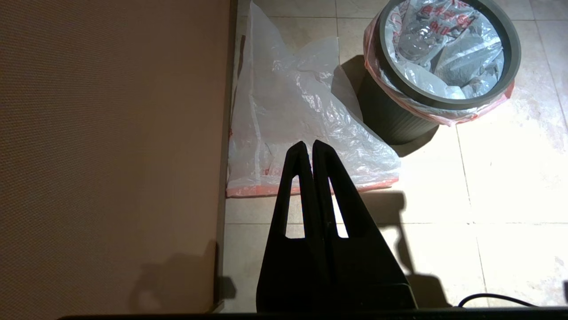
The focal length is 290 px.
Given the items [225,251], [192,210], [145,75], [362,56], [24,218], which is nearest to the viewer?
[24,218]

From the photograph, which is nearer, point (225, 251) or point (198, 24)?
point (198, 24)

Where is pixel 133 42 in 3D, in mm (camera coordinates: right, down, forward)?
(-153, -124, 302)

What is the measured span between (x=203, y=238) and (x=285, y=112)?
324 mm

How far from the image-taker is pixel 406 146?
763 millimetres

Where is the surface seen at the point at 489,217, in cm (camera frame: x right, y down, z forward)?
(50.7, 13.2, 71.4)

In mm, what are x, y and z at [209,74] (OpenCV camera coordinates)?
(-140, -169, 564)

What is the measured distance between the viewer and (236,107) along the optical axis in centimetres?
71.5

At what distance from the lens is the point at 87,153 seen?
0.227m

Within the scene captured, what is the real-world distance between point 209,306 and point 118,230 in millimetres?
386

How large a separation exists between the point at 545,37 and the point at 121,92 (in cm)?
114.7

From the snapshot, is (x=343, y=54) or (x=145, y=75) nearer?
(x=145, y=75)

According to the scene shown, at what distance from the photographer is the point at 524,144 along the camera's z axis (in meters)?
0.762

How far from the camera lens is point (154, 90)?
0.337 metres

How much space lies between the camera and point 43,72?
19.0 centimetres

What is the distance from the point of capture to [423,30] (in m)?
0.571

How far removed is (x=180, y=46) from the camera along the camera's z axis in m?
0.411

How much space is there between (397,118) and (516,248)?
1.453 feet

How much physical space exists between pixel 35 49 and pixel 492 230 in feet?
2.869

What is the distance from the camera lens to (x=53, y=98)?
0.197 metres

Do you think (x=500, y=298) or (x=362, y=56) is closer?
(x=500, y=298)

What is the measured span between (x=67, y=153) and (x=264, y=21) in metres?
0.598

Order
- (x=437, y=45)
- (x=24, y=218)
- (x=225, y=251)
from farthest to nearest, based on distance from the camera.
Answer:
1. (x=225, y=251)
2. (x=437, y=45)
3. (x=24, y=218)
